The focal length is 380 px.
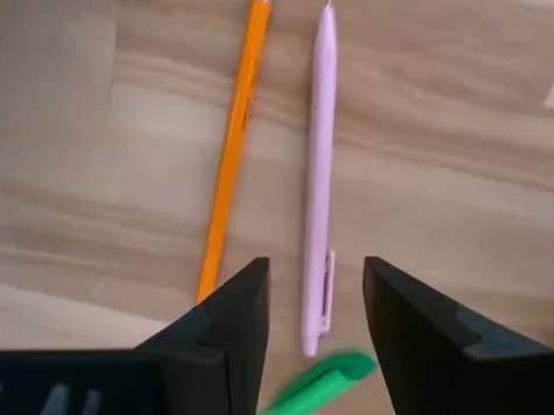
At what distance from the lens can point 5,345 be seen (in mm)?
196

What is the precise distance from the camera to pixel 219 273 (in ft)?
0.573

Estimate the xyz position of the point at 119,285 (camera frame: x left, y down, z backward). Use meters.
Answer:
(0.076, 0.038, -0.182)

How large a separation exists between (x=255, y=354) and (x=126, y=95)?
0.406 feet

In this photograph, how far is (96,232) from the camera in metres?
0.175

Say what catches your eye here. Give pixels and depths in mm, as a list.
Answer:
- bright green pen [327,375]: 177 mm
- pale pink pen [321,173]: 157 mm
- thin orange pencil [233,137]: 154 mm

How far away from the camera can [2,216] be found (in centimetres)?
17.7

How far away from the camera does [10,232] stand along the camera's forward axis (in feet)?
0.586

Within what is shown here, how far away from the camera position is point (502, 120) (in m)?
0.147

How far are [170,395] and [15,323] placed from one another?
0.202m

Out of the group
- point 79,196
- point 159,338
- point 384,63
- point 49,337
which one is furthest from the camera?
point 49,337

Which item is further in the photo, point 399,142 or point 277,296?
point 277,296

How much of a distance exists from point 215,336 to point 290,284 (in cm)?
11.4

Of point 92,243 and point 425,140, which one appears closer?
point 425,140

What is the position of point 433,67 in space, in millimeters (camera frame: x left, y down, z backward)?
(-61, -55, -144)

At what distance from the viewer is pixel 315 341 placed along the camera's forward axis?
0.589 feet

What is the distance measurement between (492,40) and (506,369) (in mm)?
136

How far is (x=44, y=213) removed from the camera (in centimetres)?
17.5
